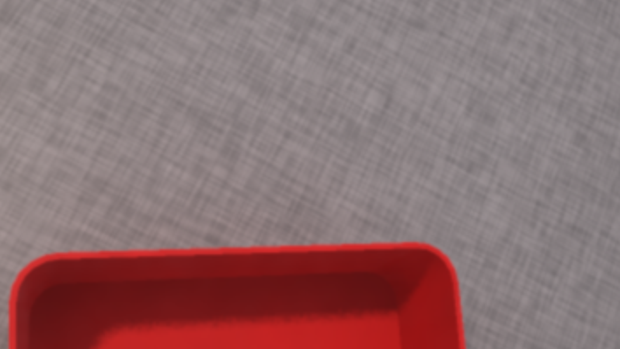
- the spot at 133,155 z distance from camera: 15.0 inches
- measured distance the spot at 310,39 to the spot at 133,155: 4.1 inches
- camera-to-spot at 126,53 distance: 15.5 inches
- the spot at 114,95 distance from lens: 15.2 inches
- camera depth of the spot at 310,39: 16.4 inches
- distance camera to the spot at 25,234: 14.3 inches
- distance between the spot at 126,53 and the spot at 25,234: 3.7 inches
- the spot at 114,95 distance from the spot at 197,18: 2.1 inches
